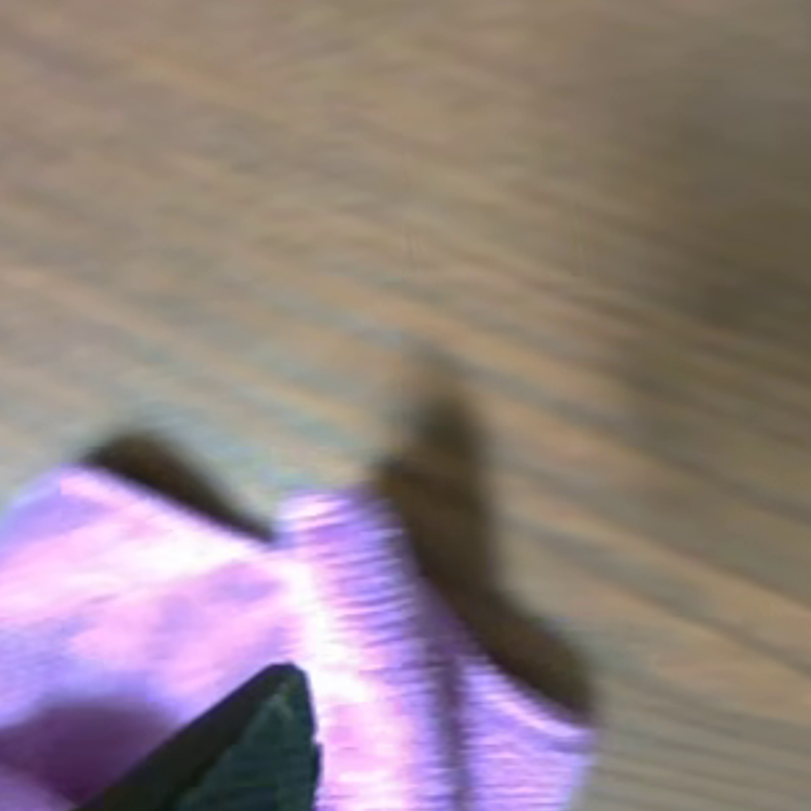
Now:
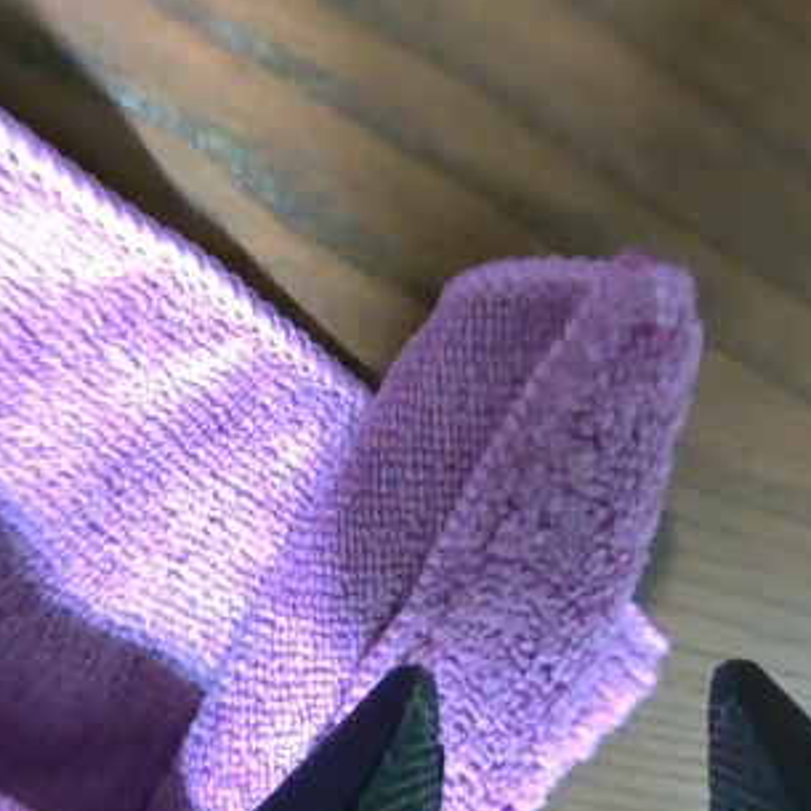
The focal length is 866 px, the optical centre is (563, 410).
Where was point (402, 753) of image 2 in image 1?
on the gripper
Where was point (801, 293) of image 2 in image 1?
[758, 580]
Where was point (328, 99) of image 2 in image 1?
[433, 492]
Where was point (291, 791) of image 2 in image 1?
on the gripper
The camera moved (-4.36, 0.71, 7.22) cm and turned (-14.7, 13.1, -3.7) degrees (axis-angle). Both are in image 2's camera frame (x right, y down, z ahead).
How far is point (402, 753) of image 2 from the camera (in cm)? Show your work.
Match in image 1: it moves with the camera, so can't triangulate
Depth by eye ≈ 7.8 cm
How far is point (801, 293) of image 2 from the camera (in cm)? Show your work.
Match in image 1: (758, 580)
Lens distortion: small
Corrected for the turn = (758, 580) rotated by (14.7, -13.1, 3.7) degrees = (550, 359)
Parallax in x = 550 - 801 = -251 px
Pixels from centre = 550 - 563 = -13 px
Depth = (focal length · move right - pixels from centre · move ahead) / parallax = (866 · (-4.36) - (-13) · 7.22) / (-251) = (-3775.76 - (-93.86)) / (-251) = -3681.9 / (-251) = 14.7 cm
